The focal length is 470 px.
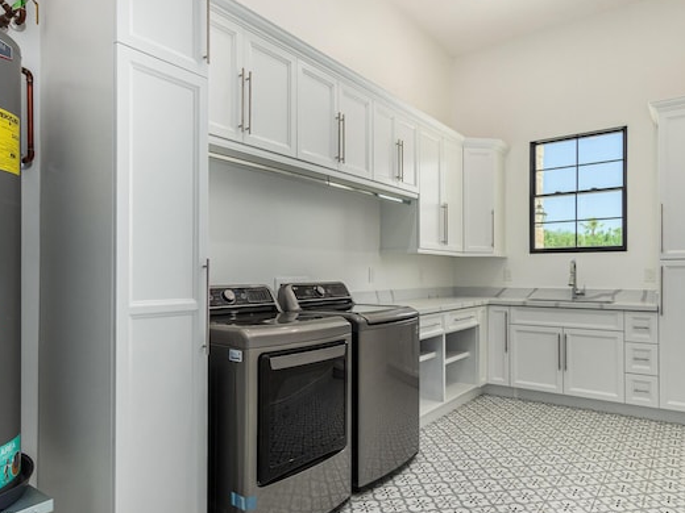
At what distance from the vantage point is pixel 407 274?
431 cm

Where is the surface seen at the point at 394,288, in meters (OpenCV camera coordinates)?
(0.45, 0.28, 4.10)

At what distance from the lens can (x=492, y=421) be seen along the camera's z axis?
3.53m

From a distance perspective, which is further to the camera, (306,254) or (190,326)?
(306,254)

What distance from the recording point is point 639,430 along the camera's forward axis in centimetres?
334

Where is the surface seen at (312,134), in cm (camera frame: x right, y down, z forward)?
(-17, -71, 275)

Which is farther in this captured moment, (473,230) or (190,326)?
(473,230)

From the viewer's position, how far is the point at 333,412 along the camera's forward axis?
217 centimetres

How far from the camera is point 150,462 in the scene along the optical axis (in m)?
1.61

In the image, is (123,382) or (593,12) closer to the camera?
(123,382)

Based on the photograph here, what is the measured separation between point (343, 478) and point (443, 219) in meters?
2.54

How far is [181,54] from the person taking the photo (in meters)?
1.75

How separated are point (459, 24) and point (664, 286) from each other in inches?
117

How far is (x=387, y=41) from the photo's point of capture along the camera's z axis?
13.6 feet

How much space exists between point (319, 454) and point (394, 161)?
2192mm

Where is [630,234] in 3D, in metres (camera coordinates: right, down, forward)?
(2.54, -0.19, 4.16)

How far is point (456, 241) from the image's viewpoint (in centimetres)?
432

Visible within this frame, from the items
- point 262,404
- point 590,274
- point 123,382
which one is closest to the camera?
point 123,382

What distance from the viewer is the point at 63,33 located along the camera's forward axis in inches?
68.0

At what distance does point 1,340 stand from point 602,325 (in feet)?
12.8

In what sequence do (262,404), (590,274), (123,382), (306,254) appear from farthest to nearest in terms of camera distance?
(590,274) > (306,254) > (262,404) > (123,382)

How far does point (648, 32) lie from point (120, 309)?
15.6 feet

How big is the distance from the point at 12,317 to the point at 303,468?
4.07 feet
